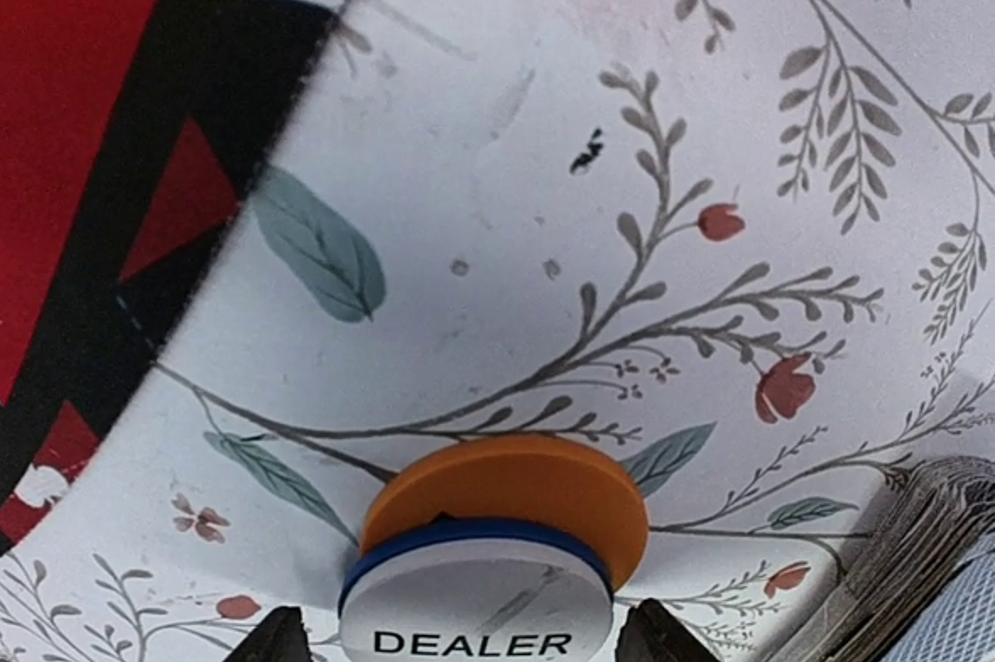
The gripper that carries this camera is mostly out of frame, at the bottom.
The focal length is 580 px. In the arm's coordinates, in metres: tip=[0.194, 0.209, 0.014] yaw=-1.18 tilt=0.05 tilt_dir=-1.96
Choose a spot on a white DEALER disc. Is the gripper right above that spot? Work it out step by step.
White DEALER disc: pixel (482, 617)
Where the gripper would land: (465, 633)
Offset right in the image ≈ 0.003 m
Offset up in the image ≈ 0.010 m
Image right, in the arm's axes = (cos(yaw), sin(yaw)) = (cos(-1.18), sin(-1.18)) = (0.381, -0.925)
Image up, in the arm's axes = (-sin(yaw), cos(yaw)) = (0.925, 0.381)
Move = offset right × image right + offset up × image up = 0.003 × (0.381, -0.925) + 0.010 × (0.925, 0.381) = (0.010, 0.001) m
Target = tip + move = (0.194, 0.209) + (0.010, 0.001) = (0.204, 0.210) m
Distance to move = √(0.010² + 0.001²) = 0.010 m
Lined up (within 0.02 m)? 0.010 < 0.02, so yes
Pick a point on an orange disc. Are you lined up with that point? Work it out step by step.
Orange disc: pixel (561, 485)
Where the gripper would land: (465, 633)
Offset right in the image ≈ 0.016 m
Offset up in the image ≈ 0.030 m
Image right, in the arm's axes = (cos(yaw), sin(yaw)) = (cos(-1.18), sin(-1.18)) = (0.381, -0.925)
Image up, in the arm's axes = (-sin(yaw), cos(yaw)) = (0.925, 0.381)
Move = offset right × image right + offset up × image up = 0.016 × (0.381, -0.925) + 0.030 × (0.925, 0.381) = (0.034, -0.003) m
Target = tip + move = (0.194, 0.209) + (0.034, -0.003) = (0.228, 0.206) m
Distance to move = √(0.034² + (-0.003)²) = 0.034 m
Lined up (within 0.02 m)? 0.034 ≥ 0.02, so no
